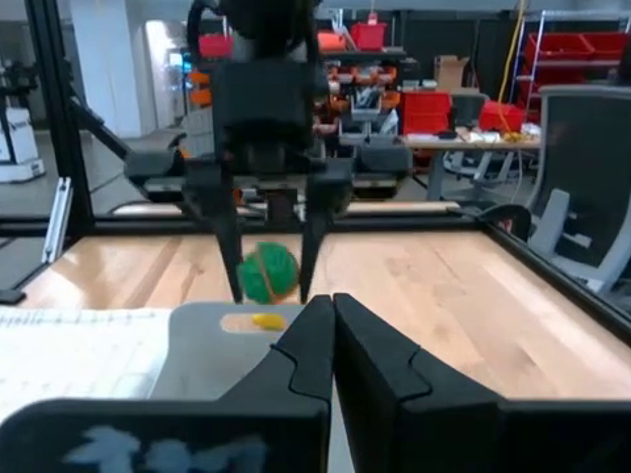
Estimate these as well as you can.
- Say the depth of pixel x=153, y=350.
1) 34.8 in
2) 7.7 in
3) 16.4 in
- 3) 16.4 in
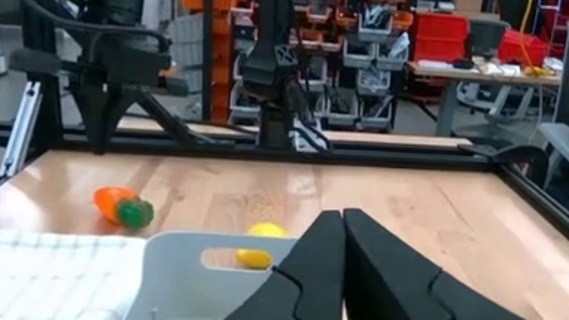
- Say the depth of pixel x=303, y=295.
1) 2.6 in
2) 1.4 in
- 1) 2.6 in
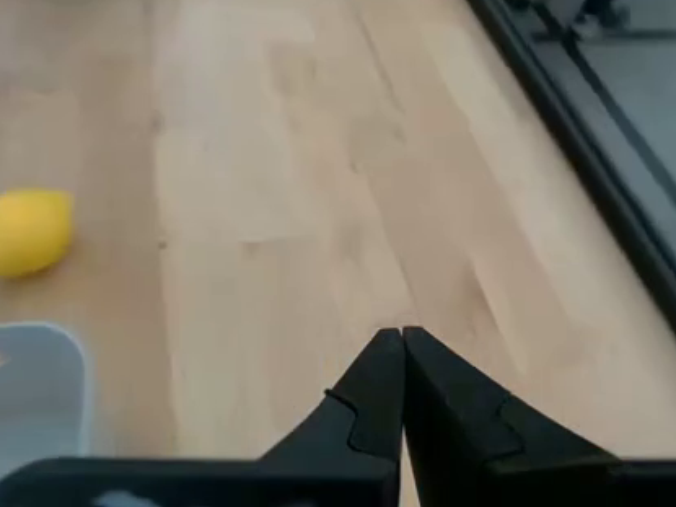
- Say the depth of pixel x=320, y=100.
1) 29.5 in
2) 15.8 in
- 2) 15.8 in
